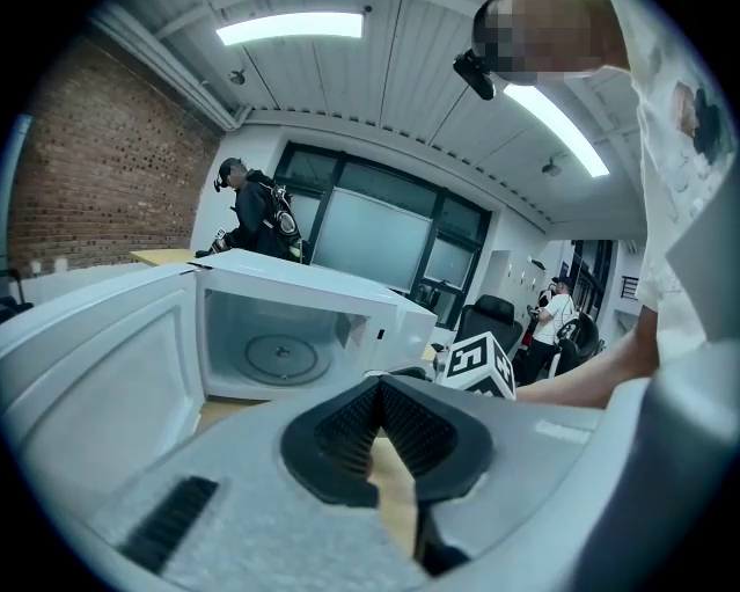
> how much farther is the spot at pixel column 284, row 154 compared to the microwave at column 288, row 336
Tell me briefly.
About 1.63 m further away.
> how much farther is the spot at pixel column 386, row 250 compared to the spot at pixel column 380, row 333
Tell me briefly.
About 2.18 m further away.
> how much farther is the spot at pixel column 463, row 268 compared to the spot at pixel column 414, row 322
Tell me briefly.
About 2.31 m further away.
